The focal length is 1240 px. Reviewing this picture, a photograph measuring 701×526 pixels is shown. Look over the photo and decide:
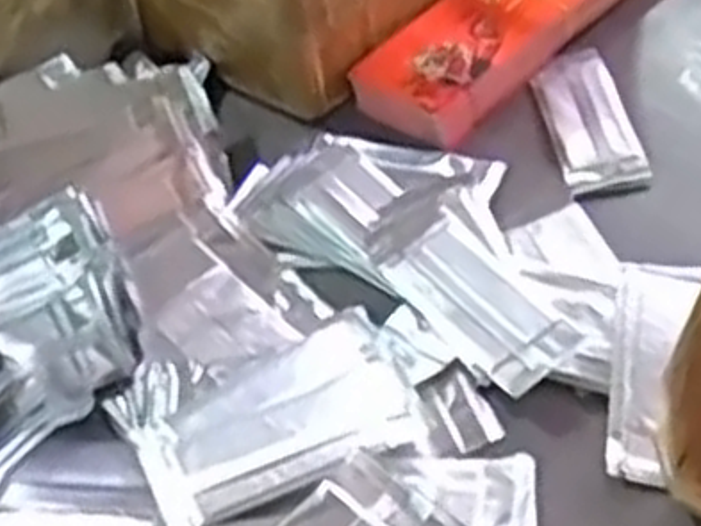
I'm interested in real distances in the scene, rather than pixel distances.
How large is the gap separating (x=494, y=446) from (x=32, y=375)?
0.748 feet

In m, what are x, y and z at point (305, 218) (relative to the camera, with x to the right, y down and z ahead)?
(-0.024, -0.025, 0.690)

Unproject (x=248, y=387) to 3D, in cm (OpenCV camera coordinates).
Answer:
(-4.7, 5.9, 61.5)

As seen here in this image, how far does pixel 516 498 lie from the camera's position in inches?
22.28

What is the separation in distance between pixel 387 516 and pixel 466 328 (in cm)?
11.2

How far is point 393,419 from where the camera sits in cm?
58.1

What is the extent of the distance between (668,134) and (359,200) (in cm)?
19.1

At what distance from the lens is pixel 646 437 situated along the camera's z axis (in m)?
0.56

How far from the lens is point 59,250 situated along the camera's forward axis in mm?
663

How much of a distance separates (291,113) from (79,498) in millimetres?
286

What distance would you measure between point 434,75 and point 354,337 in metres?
0.19

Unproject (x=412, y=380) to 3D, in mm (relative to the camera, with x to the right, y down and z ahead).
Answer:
(31, 56, 610)

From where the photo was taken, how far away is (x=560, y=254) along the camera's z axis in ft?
2.16

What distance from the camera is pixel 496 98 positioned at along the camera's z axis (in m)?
0.74

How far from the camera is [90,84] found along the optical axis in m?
0.75

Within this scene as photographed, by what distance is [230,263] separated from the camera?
68.1cm

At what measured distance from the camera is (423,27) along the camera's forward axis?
79.2 cm
